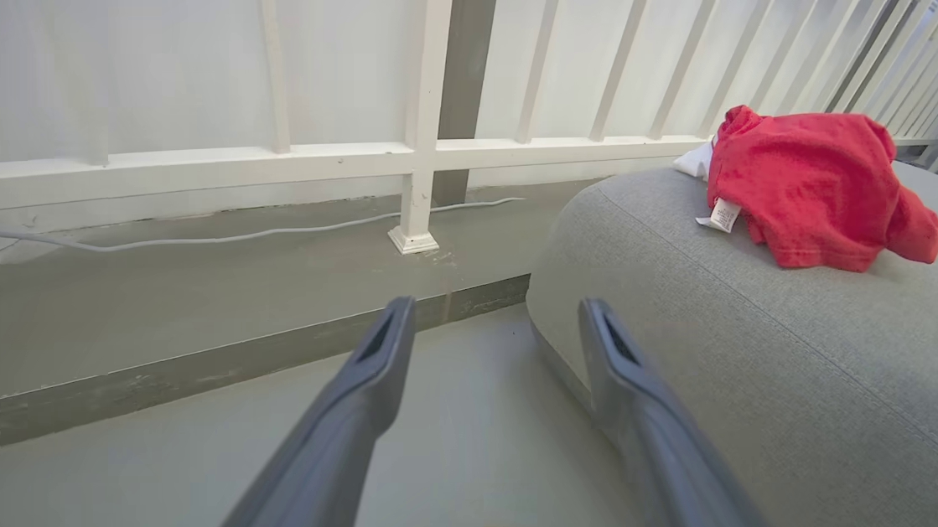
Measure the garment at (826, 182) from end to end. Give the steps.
True size ≈ 14.3 cm
Opposite edges: (821, 264), (832, 114)
Size in the image = √((832 - 821)² + (264 - 114)²) = 150 px
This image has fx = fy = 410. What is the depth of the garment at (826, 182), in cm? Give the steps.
Distance from the camera = focal length × true size / size in the image = 410 × 14.3 / 150 = 39.1 cm
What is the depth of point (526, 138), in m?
0.73
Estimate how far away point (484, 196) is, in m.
0.97
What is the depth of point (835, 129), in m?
0.36
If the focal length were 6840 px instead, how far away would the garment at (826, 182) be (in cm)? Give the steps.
Distance from the camera = focal length × true size / size in the image = 6840 × 14.3 / 150 = 652.1 cm
